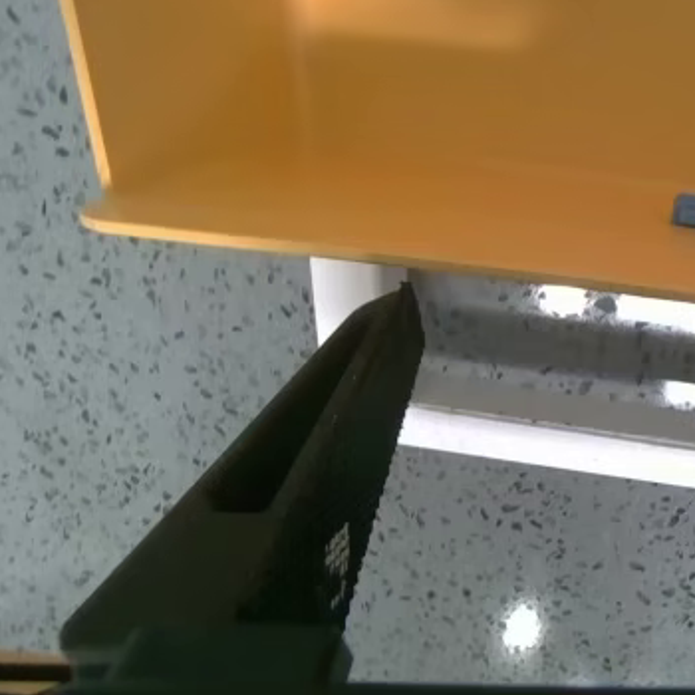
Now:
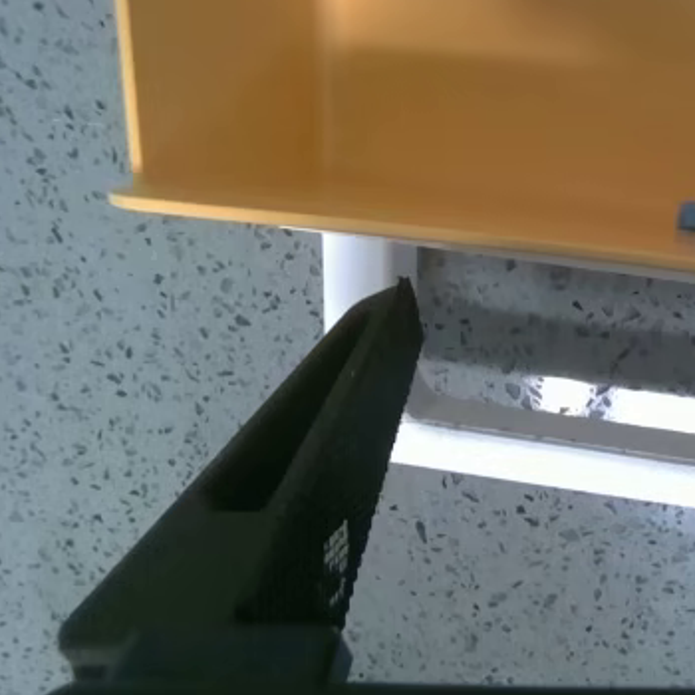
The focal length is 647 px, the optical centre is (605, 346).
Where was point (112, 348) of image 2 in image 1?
[41, 89]
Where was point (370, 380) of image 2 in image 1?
on the gripper
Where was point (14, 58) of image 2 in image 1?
out of view
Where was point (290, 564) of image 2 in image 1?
on the gripper
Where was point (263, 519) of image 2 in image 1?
on the gripper
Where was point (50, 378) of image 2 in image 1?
out of view
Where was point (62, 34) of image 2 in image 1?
out of view
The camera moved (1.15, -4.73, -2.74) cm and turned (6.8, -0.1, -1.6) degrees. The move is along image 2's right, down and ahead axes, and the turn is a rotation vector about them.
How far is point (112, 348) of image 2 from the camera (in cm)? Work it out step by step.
Same point in image 1: (41, 89)
Lens distortion: too large to triangulate
Depth by eye ≈ 18.7 cm
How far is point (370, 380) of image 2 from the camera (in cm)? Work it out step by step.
Same point in image 1: it moves with the camera, so can't triangulate
Depth by eye ≈ 10.0 cm
